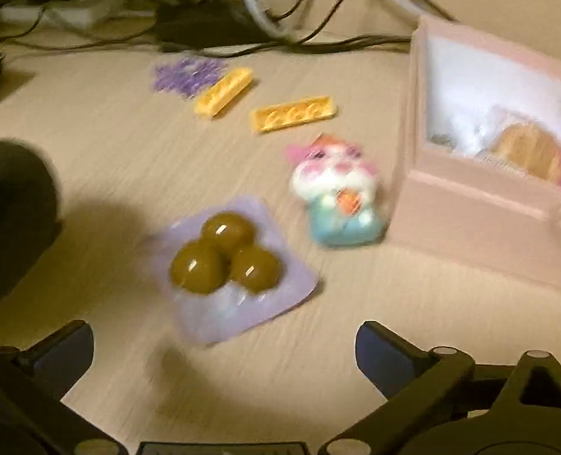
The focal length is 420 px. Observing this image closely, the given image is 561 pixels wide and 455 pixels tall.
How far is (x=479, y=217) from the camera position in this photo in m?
0.21

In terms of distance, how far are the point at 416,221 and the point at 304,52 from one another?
0.762ft

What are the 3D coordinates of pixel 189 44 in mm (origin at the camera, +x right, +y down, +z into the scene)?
(-83, -175, 373)

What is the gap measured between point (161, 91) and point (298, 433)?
0.28m

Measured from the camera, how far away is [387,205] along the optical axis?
0.25 m

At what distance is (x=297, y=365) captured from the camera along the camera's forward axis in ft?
0.61

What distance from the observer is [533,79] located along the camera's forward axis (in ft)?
1.01

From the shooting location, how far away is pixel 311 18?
1.326 ft

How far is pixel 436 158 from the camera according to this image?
19.7 centimetres

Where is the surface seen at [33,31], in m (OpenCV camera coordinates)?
(-0.295, -0.242, 0.417)

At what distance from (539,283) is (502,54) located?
0.20 m

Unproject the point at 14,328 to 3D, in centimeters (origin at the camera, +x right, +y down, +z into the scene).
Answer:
(-13.4, 5.3, 18.3)

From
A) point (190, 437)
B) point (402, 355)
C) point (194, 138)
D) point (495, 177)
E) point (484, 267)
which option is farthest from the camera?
point (194, 138)

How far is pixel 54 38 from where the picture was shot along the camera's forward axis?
39.9cm

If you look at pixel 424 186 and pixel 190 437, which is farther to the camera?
pixel 424 186

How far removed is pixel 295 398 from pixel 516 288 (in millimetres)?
143

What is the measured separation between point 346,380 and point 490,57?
0.947 feet

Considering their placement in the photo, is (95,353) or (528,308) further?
(528,308)

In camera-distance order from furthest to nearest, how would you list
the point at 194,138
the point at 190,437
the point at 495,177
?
the point at 194,138 → the point at 495,177 → the point at 190,437

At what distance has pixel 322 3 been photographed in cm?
38.9

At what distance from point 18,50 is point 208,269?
386 millimetres

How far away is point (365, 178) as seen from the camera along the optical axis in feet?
0.73

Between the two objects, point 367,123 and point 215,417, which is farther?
point 367,123
